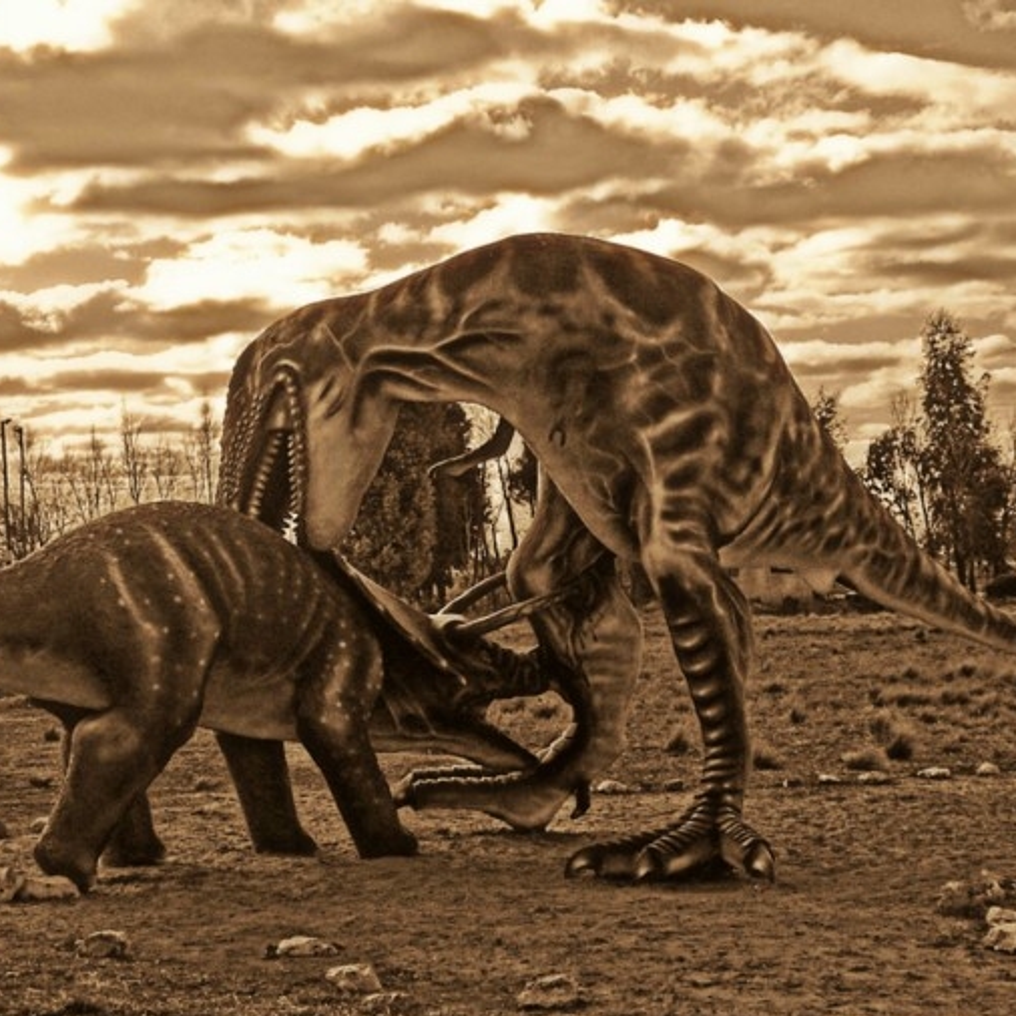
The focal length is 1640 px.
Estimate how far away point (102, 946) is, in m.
6.008
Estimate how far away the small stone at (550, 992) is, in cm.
523.4
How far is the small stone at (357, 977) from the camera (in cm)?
546.9
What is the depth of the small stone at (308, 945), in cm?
597.7
